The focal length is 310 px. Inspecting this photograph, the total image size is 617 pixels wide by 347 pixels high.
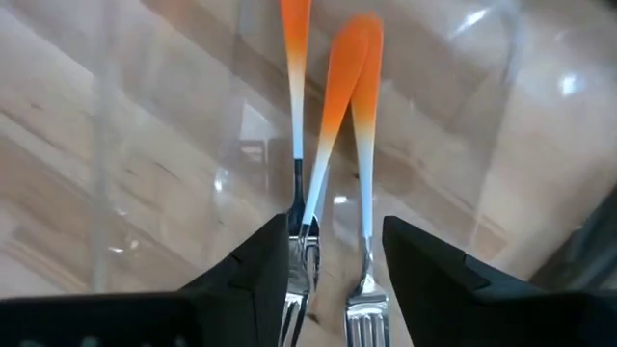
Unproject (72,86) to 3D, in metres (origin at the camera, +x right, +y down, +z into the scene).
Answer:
(-0.129, -0.046, 0.164)

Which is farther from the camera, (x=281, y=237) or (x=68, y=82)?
(x=68, y=82)

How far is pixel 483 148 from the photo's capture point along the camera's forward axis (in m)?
0.173

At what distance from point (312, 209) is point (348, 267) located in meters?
0.041

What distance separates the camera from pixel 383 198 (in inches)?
6.80

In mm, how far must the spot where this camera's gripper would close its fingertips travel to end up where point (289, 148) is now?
72

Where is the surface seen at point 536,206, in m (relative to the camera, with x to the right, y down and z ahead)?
(0.129, 0.020, 0.179)

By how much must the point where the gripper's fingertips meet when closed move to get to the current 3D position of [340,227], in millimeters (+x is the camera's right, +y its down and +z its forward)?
(4, 12, 63)

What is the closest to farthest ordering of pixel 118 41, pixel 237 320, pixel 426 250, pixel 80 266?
1. pixel 237 320
2. pixel 426 250
3. pixel 118 41
4. pixel 80 266

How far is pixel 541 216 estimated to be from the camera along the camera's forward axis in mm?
180

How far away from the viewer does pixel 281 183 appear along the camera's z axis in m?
0.173

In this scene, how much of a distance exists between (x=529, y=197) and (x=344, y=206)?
0.108 m

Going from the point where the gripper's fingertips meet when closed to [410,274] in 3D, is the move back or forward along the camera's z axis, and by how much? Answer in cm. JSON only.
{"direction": "back", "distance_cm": 2.6}

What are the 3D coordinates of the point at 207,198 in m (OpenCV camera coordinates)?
(-0.060, 0.014, 0.176)

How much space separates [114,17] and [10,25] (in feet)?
0.173

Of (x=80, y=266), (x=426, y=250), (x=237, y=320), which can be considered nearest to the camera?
(x=237, y=320)

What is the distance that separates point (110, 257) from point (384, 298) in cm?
16.1

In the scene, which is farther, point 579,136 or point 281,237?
point 579,136

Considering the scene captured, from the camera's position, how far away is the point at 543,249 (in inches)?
7.21

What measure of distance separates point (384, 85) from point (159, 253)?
0.158 meters

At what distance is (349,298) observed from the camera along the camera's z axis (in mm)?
178

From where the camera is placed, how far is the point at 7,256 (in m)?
0.180

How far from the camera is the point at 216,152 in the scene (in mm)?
171

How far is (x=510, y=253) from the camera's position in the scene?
0.184m

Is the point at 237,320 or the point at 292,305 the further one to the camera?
the point at 292,305

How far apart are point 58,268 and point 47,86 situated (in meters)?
0.104

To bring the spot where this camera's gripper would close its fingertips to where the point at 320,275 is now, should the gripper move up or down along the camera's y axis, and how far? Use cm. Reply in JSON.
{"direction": "down", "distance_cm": 4.1}
